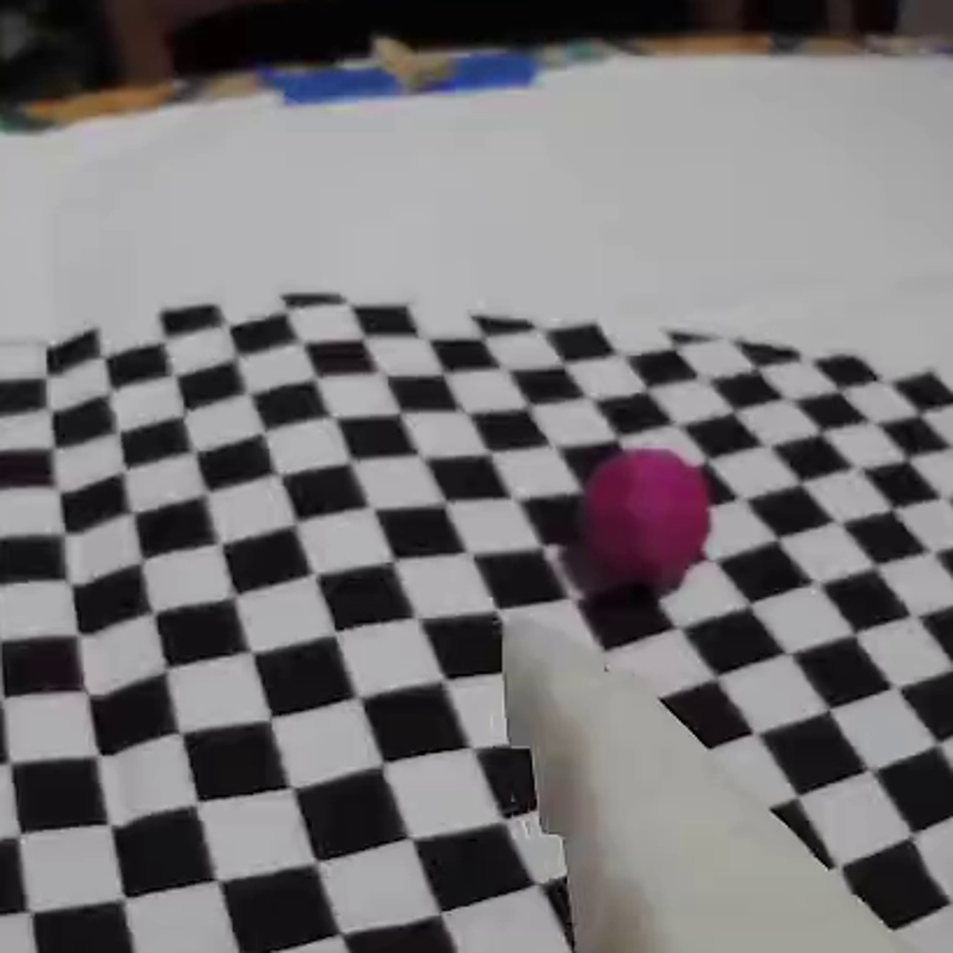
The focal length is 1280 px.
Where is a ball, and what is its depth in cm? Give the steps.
Location: (645, 510)
Endpoints: (645, 447), (645, 589)
Span in pixels = 589 - 447 = 142 px
Physical span: about 3.4 cm
Depth = focal length * physical span / span in pixels = 1280 * 3.4 / 142 = 30.6 cm
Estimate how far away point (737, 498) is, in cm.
34.2
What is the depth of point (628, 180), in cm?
51.1
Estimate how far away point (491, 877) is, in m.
0.24
